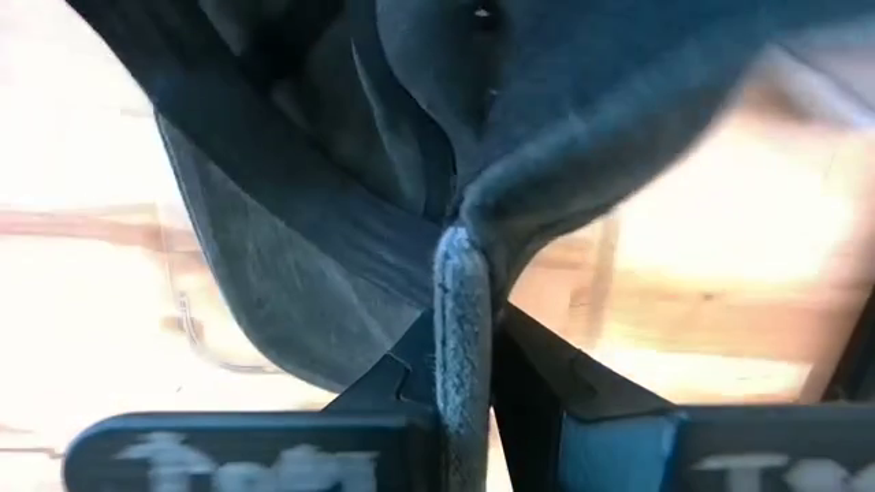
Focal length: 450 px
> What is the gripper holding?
Dark blue-grey fabric item
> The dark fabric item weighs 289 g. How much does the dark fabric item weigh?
The dark fabric item weighs 289 g.
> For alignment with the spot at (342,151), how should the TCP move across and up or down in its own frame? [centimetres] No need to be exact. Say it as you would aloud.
five centimetres to the left and three centimetres up
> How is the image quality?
The photo is blurry in places, with overexposed bright areas in the background.
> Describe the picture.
A dark gripper with white lettering on its fingers pinches a dark blue-grey fabric item above a brightly lit, light wood-toned surface.
